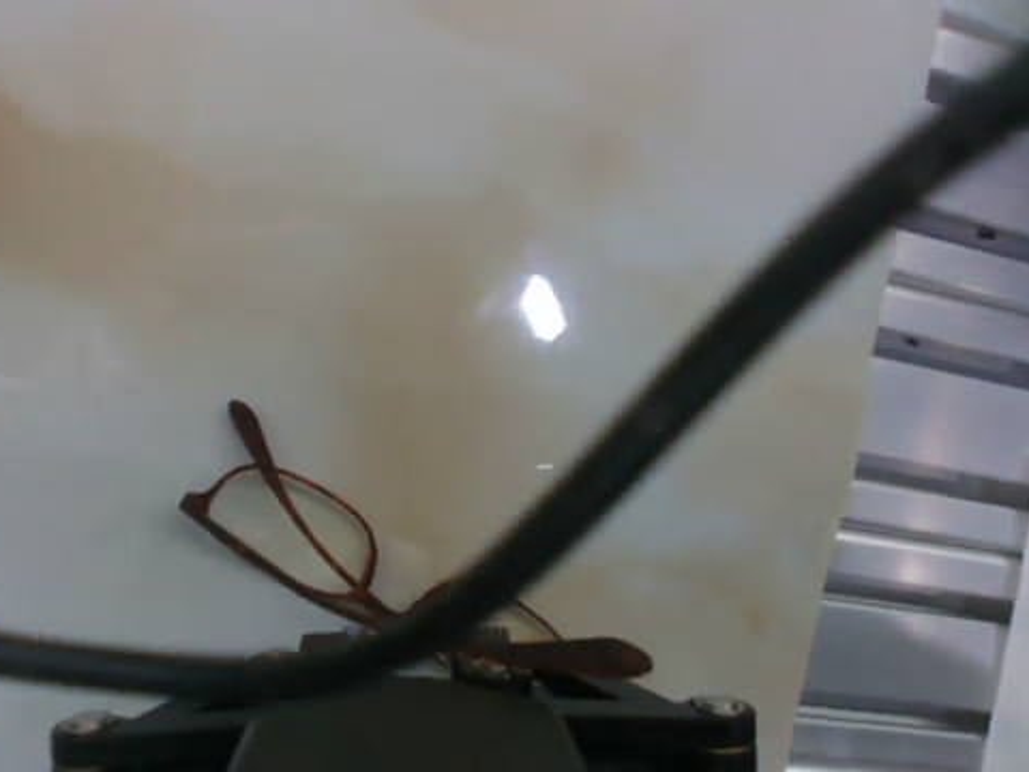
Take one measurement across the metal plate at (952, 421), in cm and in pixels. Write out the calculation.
Actual size ≈ 2.9 cm
Edge pixels: (972, 473), (990, 385)
Size in pixels = √((990 - 972)² + (473 - 385)²) = 90 px
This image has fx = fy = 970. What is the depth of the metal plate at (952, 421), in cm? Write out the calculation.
Depth = focal length · actual size / size in pixels = 970 · 2.9 / 90 = 31.3 cm
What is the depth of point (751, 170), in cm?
28.5
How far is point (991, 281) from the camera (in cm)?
31.1
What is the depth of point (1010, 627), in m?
0.331
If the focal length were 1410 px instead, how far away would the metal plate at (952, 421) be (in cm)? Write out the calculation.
Depth = focal length · actual size / size in pixels = 1410 · 2.9 / 90 = 45.4 cm
